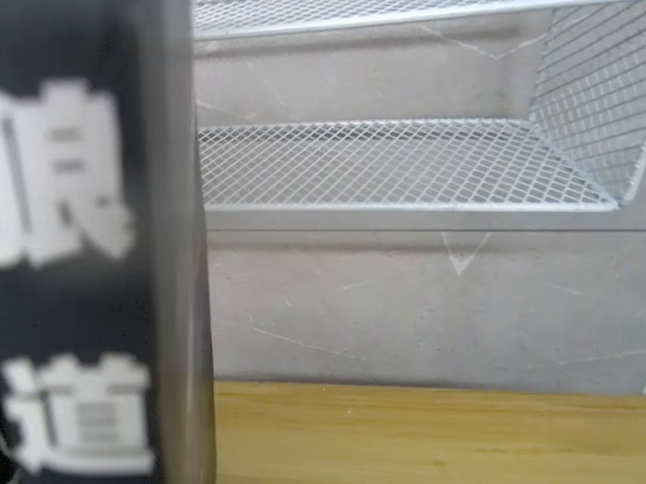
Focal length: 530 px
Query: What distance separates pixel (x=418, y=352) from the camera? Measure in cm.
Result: 45.9 cm
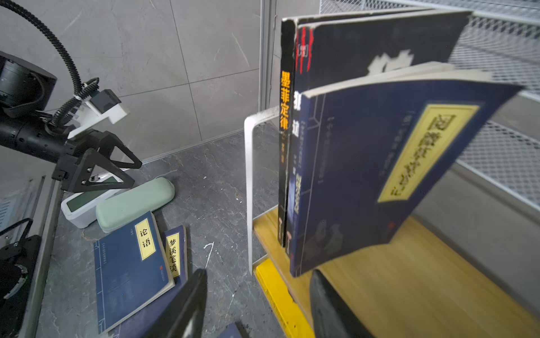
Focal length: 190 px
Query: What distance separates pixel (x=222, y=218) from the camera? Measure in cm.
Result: 49.3 cm
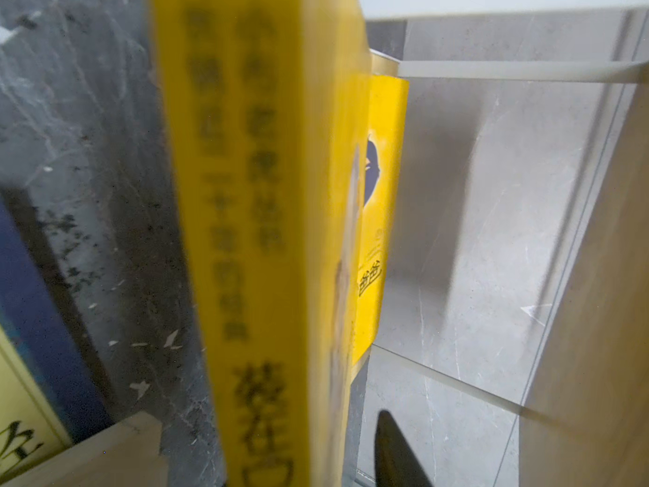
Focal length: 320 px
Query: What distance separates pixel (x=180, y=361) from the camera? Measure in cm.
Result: 17.5 cm
